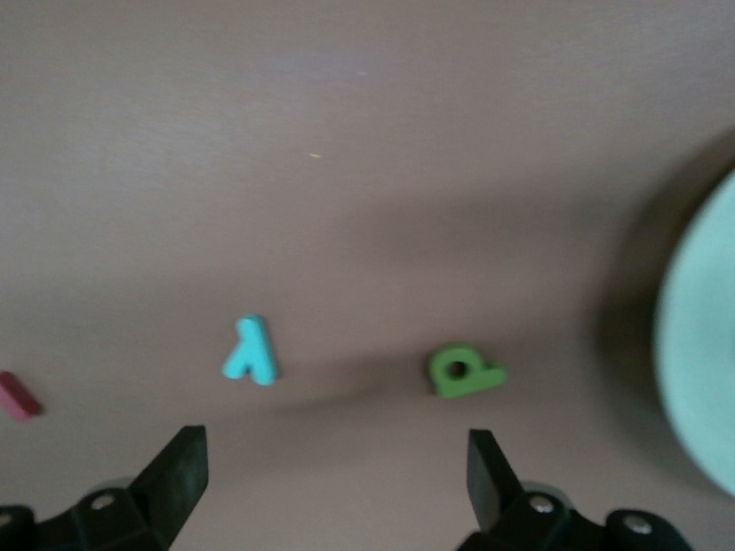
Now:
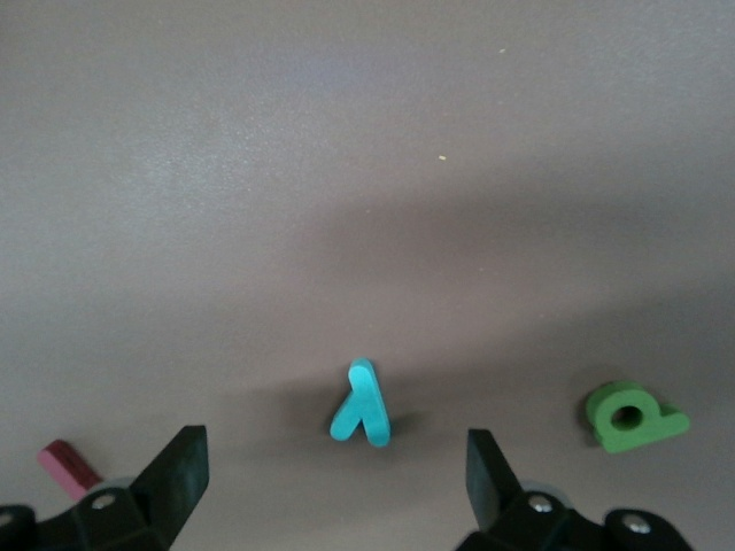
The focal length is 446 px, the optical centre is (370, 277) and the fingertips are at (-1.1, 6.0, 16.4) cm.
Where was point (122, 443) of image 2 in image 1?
[56, 375]
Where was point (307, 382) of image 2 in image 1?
[207, 331]
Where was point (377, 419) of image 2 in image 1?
[263, 363]
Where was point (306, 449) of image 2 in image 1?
[205, 385]
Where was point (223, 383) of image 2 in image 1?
[140, 328]
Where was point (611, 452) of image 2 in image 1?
[445, 399]
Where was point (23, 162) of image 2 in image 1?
out of view
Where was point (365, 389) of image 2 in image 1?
[254, 339]
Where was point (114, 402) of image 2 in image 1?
[51, 341]
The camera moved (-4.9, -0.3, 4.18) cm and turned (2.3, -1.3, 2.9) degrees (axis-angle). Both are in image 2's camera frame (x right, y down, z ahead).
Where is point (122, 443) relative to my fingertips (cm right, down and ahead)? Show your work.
In image 1: (56, 375)
Lens distortion: small
Without the rotation = (56, 375) rotated by (-2.3, 1.3, -2.9) degrees = (74, 408)
Disparity in x = 74 − 122 = -48 px
Pixels from centre = 74 − 370 = -296 px
Depth = (focal length × move right − pixels from centre × move ahead) ÷ disparity = (446 × (-4.9) − (-296) × 4.18) ÷ (-48) = (-2185.4 − (-1237.28)) ÷ (-48) = -948.12 ÷ (-48) = 19.8 cm
Right of the camera ≈ -11.2 cm
Down from the camera ≈ 7.5 cm
Offset = (right, down, depth) − fingertips = (-11.2, 7.5, 19.8) − (-1.1, 6.0, 16.4) = (-10.1, 1.5, 3.4) cm
Between the fingers? no
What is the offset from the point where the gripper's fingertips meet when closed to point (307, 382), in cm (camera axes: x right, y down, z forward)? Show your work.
In image 1: (207, 331)
Lens distortion: small
Without the rotation = (207, 331) rotated by (-2.3, 1.3, -2.9) degrees = (221, 357)
Disparity in x = 221 − 307 = -86 px
Pixels from centre = 221 − 370 = -149 px
Depth = (focal length × move right − pixels from centre × move ahead) ÷ disparity = (446 × (-4.9) − (-149) × 4.18) ÷ (-86) = (-2185.4 − (-622.82)) ÷ (-86) = -1562.58 ÷ (-86) = 18.2 cm
Right of the camera = (x − centre x) × depth ÷ focal length = (307 − 370) × 18.2 ÷ 446 = -2.6 cm
Down from the camera = (y − centre y) × depth ÷ focal length = (382 − 277) × 18.2 ÷ 446 = 4.3 cm
Offset = (right, down, depth) − fingertips = (-2.6, 4.3, 18.2) − (-1.1, 6.0, 16.4) = (-1.5, -1.7, 1.8) cm
Between the fingers? no
